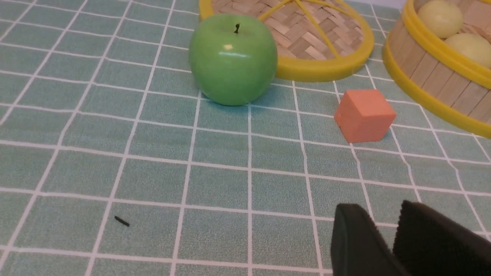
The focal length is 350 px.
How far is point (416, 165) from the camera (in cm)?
32.6
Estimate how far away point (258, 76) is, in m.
0.296
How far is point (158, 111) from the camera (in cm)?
30.8
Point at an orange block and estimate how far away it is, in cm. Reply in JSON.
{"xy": [365, 114], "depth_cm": 30.6}
